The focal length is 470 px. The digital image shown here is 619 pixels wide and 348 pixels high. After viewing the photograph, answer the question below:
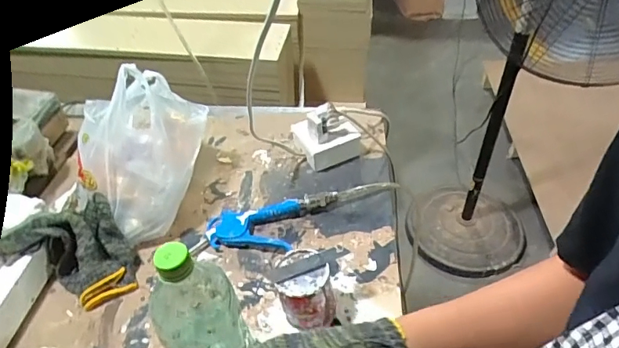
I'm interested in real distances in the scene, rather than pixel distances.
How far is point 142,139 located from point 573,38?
39.91 inches

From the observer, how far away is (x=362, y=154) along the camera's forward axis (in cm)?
82.0

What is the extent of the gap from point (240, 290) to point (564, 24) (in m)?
0.964

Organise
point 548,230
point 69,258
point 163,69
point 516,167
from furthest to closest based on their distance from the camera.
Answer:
1. point 516,167
2. point 548,230
3. point 163,69
4. point 69,258

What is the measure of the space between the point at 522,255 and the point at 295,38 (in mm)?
1219

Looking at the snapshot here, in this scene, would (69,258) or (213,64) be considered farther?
(213,64)

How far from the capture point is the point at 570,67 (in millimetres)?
1202

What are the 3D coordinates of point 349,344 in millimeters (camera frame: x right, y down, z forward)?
(28, 120, 331)

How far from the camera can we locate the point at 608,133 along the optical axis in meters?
2.523

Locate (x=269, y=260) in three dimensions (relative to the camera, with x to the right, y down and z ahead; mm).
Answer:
(-57, 122, 662)

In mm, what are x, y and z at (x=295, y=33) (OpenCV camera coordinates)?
(-55, -561, 1877)

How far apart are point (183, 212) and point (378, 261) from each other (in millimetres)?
327

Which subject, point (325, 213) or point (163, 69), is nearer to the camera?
point (325, 213)

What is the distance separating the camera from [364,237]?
2.207 ft

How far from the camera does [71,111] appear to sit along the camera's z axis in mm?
1006

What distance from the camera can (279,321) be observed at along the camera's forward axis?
587 millimetres

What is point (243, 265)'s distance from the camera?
0.663m

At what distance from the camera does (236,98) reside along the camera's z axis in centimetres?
139.5

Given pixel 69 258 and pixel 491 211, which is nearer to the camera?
pixel 69 258

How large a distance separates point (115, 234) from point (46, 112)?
0.345 metres

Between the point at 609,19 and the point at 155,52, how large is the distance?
3.655 ft

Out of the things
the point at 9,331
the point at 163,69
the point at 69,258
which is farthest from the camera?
the point at 163,69

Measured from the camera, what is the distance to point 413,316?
372 mm
